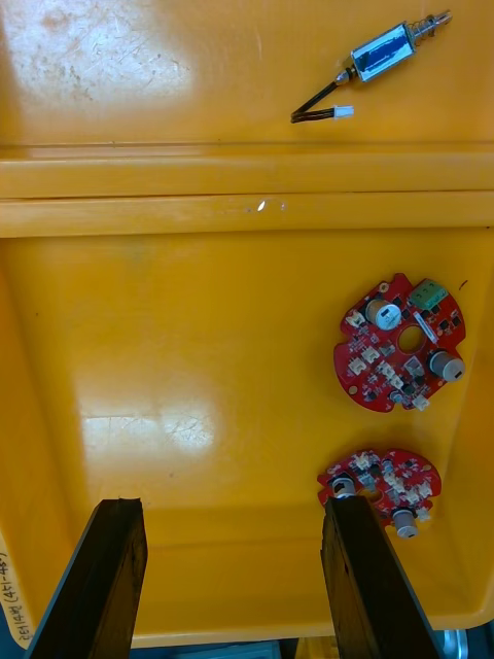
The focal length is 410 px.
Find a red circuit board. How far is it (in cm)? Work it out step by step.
Position in the image: (447, 325)
Opposite edges: (366, 407), (416, 307)
Apparent size = √((416 - 366)² + (407 - 307)²) = 112 px
Physical size ≈ 7.3 cm
Distance from the camera = focal length × physical size / apparent size = 410 × 7.3 / 112 = 26.7 cm
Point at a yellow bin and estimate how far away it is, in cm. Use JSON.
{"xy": [174, 286], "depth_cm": 24.8}
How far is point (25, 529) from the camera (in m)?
0.27
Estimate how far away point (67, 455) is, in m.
0.29
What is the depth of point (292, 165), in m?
0.16
